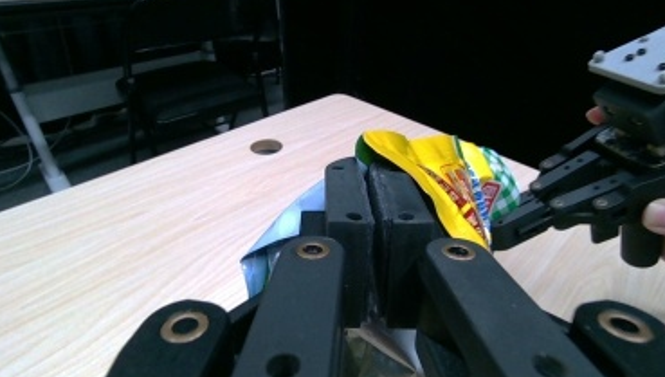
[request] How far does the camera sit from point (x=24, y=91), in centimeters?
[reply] 136.8 centimeters.
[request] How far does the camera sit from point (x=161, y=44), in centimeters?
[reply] 109.9 centimeters.
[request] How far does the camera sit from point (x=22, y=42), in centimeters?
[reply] 155.7 centimeters.
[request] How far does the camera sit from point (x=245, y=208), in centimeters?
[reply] 48.3 centimeters.
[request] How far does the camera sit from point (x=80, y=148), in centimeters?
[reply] 178.5 centimeters.
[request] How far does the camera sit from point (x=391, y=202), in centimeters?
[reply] 9.1 centimeters.
